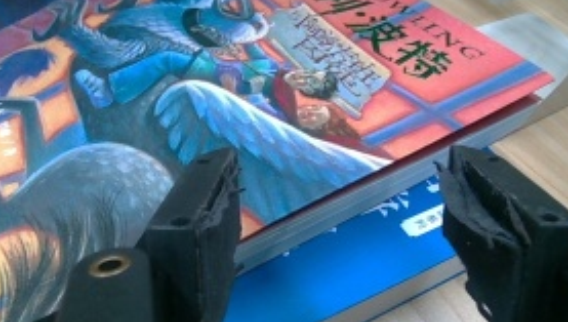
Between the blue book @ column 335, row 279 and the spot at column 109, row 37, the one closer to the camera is the blue book @ column 335, row 279.
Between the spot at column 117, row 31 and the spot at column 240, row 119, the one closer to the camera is the spot at column 240, row 119.
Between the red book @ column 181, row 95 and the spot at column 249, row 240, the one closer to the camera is the spot at column 249, row 240.
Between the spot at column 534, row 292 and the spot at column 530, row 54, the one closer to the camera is the spot at column 534, row 292.
